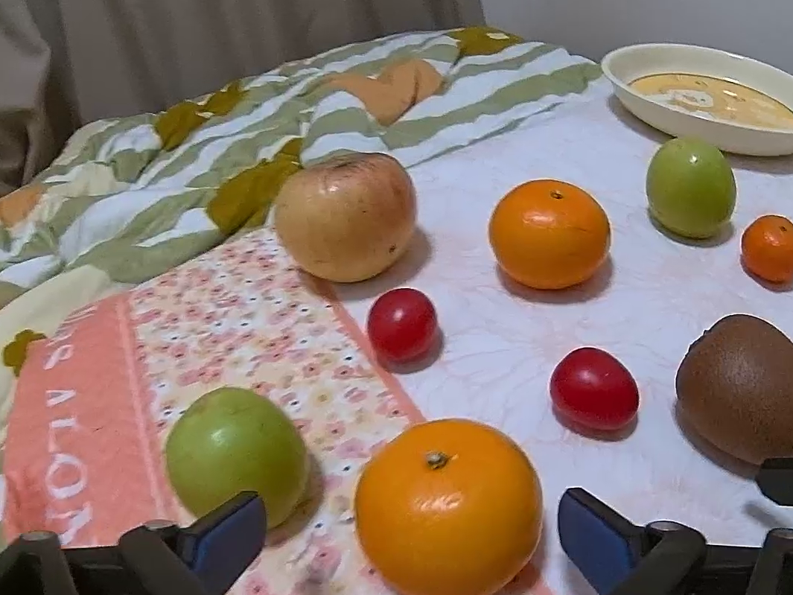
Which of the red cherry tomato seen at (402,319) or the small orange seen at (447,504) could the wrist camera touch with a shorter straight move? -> The small orange.
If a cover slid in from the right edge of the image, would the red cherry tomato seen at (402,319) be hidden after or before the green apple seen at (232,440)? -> Before.
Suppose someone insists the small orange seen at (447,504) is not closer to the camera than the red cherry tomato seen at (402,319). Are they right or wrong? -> Wrong.
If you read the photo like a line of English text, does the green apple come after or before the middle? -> Before.
